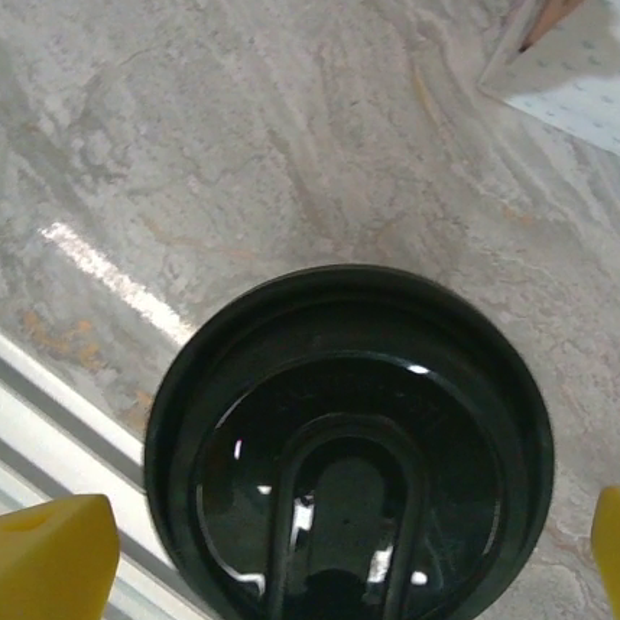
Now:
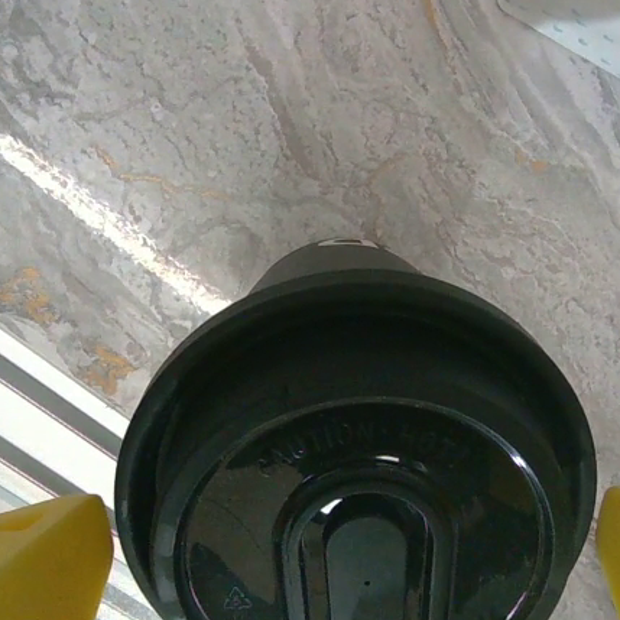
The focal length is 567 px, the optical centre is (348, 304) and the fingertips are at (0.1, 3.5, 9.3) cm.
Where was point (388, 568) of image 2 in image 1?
[365, 511]
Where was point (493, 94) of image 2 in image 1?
[480, 161]
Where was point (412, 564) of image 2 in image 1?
[383, 512]
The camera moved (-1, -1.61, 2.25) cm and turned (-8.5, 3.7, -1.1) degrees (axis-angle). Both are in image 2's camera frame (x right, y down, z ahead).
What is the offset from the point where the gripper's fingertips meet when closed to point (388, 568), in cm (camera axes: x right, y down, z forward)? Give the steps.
Match in image 1: (365, 511)
Lens distortion: small
Corrected for the turn = (365, 511) rotated by (8.5, -3.7, 1.1) degrees = (325, 420)
Shift in y = 420 − 568 = -148 px
Pixels from centre = 420 − 304 = 116 px
Depth = (focal length × move down − pixels from centre × move ahead) / shift = (567 × (-1.61) − 116 × 2.25) / (-148) = (-912.87 − 261) / (-148) = -1173.87 / (-148) = 7.9 cm
Right of the camera = (x − centre x) × depth / focal length = (388 − 348) × 7.9 / 567 = 0.6 cm
Down from the camera = (y − centre y) × depth / focal length = (568 − 304) × 7.9 / 567 = 3.7 cm
From the fingertips = (right, down, depth) − fingertips = (0.6, 3.7, 7.9) − (0.1, 3.5, 9.3) = (0.5, 0.2, -1.4) cm
Between the fingers? yes
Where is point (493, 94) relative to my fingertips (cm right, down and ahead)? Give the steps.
Match in image 1: (480, 161)
Lens distortion: small
Corrected for the turn = (480, 161) rotated by (8.5, -3.7, 1.1) degrees = (451, 72)
Shift in x = 451 − 493 = -42 px
Pixels from centre = 451 − 348 = 103 px
Depth = (focal length × move right − pixels from centre × move ahead) / shift = (567 × (-1) − 103 × 2.25) / (-42) = (-567 − 231.75) / (-42) = -798.75 / (-42) = 19.0 cm
Right of the camera = (x − centre x) × depth / focal length = (493 − 348) × 19.0 / 567 = 4.9 cm
Down from the camera = (y − centre y) × depth / focal length = (94 − 304) × 19.0 / 567 = -7.0 cm
From the fingertips = (right, down, depth) − fingertips = (4.9, -7.0, 19.0) − (0.1, 3.5, 9.3) = (4.8, -10.5, 9.7) cm
Between the fingers? no
